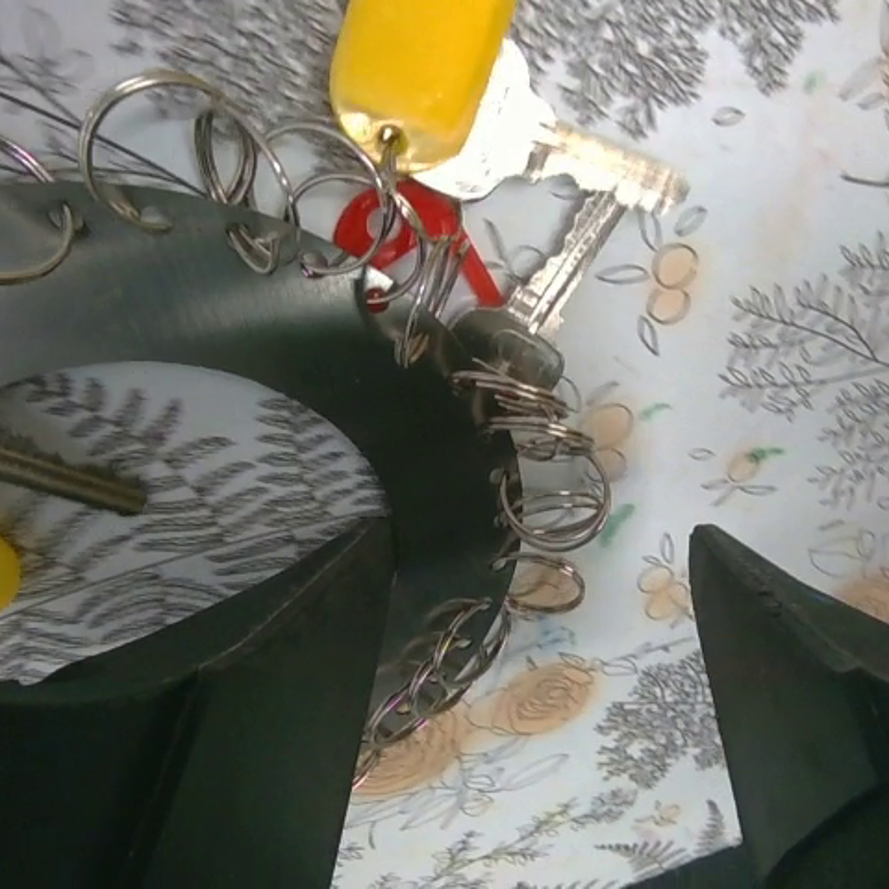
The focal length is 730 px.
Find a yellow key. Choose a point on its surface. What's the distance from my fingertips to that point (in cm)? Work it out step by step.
Where the fingertips would meet: pixel (538, 539), depth ≈ 14.9 cm
Yellow key: pixel (413, 60), depth ≈ 9.9 cm
Ahead = object depth - fingertip depth = 9.9 - 14.9 = -5.0 cm
Right of the fingertips ≈ -1.7 cm
Down from the fingertips ≈ -7.2 cm
Total distance = √(ahead² + right² + down²) = √((-5.0)² + (-1.7)² + (-7.2)²) = 8.9 cm
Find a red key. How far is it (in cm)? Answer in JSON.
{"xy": [438, 212], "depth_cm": 12.0}
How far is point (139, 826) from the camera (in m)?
0.06
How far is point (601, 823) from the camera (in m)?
0.24
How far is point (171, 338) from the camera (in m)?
0.11
